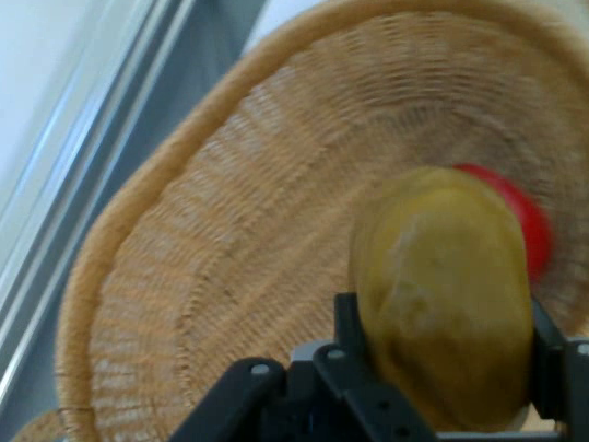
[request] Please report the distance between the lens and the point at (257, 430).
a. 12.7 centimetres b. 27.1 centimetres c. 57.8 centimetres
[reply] a.
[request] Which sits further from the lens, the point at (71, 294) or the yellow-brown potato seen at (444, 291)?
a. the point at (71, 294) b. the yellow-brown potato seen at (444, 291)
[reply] a.
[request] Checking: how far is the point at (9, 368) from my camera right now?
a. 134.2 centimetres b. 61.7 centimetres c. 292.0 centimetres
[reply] b.
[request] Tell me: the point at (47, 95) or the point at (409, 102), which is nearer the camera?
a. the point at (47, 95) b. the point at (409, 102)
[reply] b.
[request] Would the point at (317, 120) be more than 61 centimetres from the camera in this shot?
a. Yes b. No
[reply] b.
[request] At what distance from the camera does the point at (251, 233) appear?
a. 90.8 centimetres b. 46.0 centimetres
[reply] b.
